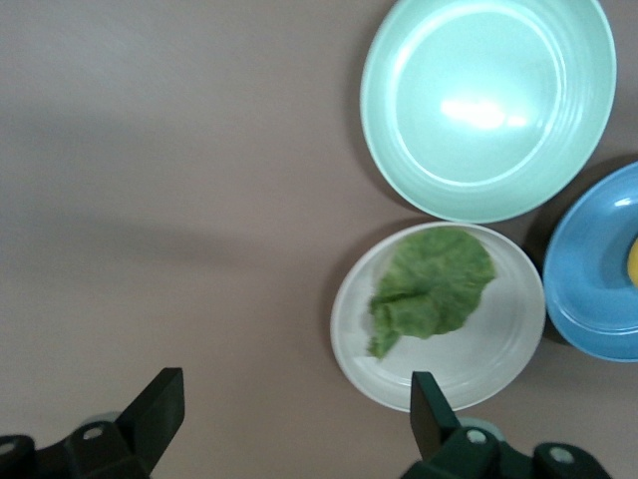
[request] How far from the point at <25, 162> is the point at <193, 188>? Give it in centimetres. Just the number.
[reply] 14.7
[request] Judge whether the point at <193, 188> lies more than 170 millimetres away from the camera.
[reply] yes
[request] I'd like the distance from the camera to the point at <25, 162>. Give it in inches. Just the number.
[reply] 13.2
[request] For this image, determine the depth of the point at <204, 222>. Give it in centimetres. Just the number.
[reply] 35.3
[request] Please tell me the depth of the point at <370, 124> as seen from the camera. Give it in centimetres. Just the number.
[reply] 30.6
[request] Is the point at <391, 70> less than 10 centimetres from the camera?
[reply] no
